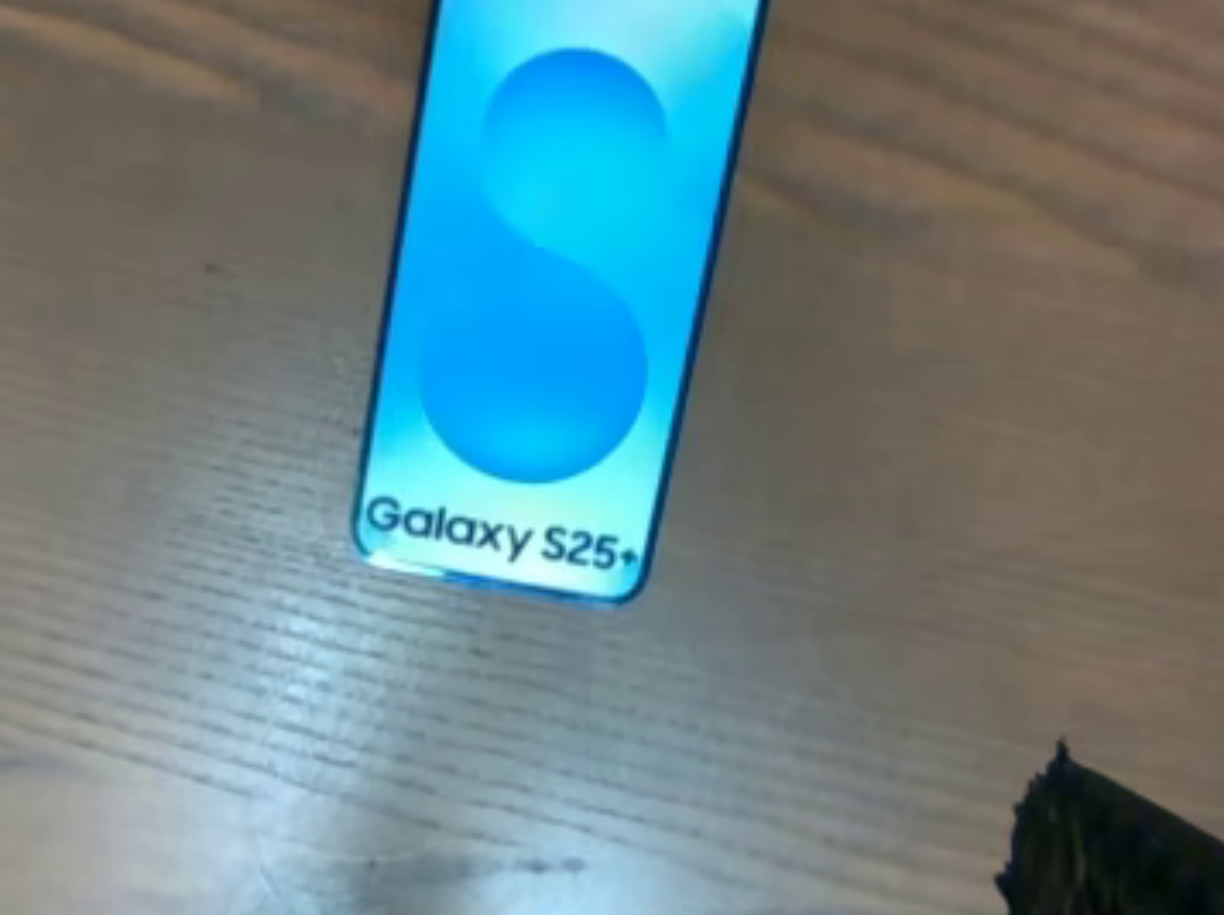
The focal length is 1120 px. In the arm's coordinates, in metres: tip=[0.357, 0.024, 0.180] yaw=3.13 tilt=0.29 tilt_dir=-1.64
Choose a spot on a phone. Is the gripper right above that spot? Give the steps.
Phone: pixel (598, 15)
Spot straight below the gripper: (472, 442)
Gap right in the image: about 0.028 m
Gap up in the image: about 0.100 m
Image right, in the arm's axes = (cos(yaw), sin(yaw)) = (cos(3.13), sin(3.13)) = (-1.000, 0.012)
Image up, in the arm's axes = (-sin(yaw), cos(yaw)) = (-0.012, -1.000)
Move = gap right * image right + gap up * image up = 0.028 * (-1.000, 0.012) + 0.100 * (-0.012, -1.000) = (-0.029, -0.100) m
Goal = tip + move = (0.357, 0.024) + (-0.029, -0.100) = (0.328, -0.076) m
Length of the move = sqrt((-0.029)^2 + (-0.100)^2) = 0.104 m
Lined up (within 0.02 m)? 0.104 >= 0.02, so no
